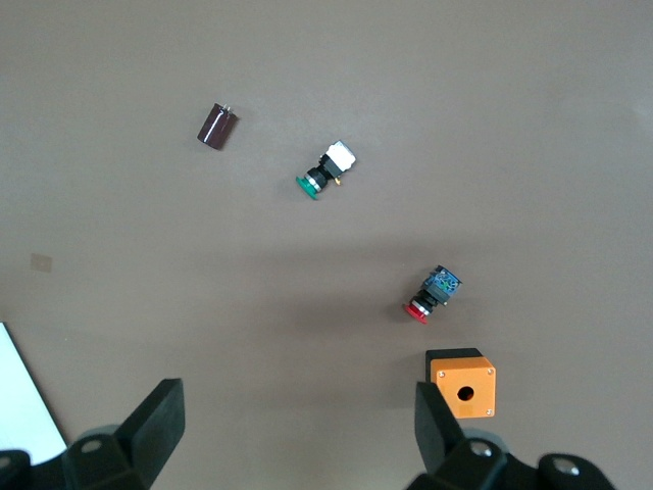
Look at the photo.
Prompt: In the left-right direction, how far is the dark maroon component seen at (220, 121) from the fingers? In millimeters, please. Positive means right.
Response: -123

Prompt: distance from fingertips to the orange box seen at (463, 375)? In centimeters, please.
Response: 40.8

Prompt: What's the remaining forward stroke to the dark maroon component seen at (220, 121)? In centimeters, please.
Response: 35.8

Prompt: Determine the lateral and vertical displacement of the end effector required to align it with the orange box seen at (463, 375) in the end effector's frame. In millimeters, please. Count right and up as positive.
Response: [189, -147]

